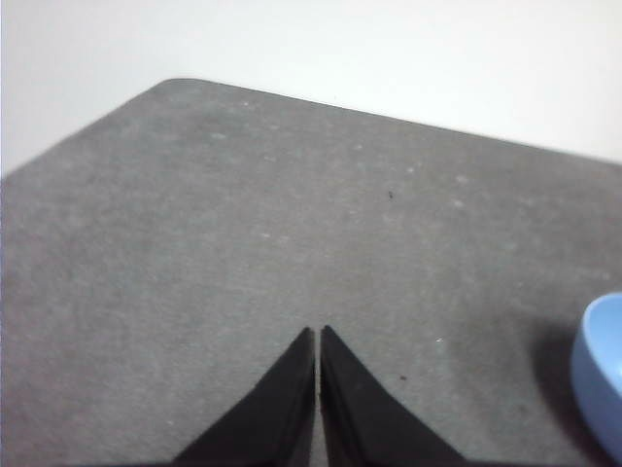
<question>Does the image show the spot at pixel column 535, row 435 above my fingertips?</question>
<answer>No.</answer>
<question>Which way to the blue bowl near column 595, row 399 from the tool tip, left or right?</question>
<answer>Right, I think.</answer>
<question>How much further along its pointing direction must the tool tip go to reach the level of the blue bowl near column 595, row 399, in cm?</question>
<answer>I'd say 8.2 cm.</answer>
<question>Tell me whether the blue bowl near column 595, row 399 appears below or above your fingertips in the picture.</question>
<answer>The blue bowl near column 595, row 399 appears below the fingertips in the picture.</answer>
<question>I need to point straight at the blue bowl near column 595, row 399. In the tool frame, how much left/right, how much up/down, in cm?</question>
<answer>Move the gripper 14.4 cm to the right and 9.1 cm down.</answer>
